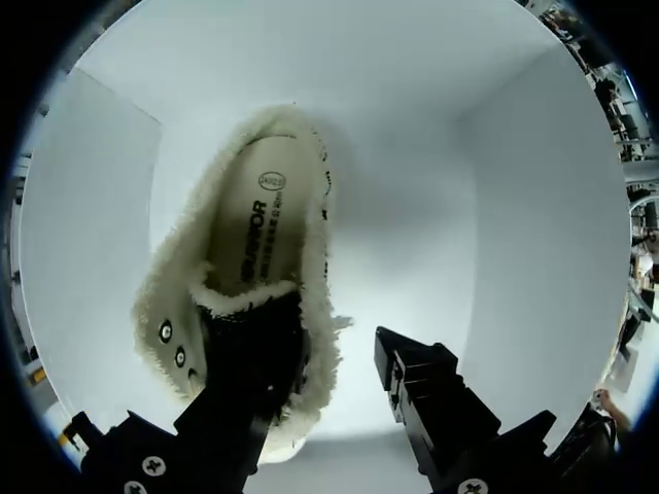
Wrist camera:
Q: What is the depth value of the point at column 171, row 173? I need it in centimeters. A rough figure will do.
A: Approximately 13 cm.
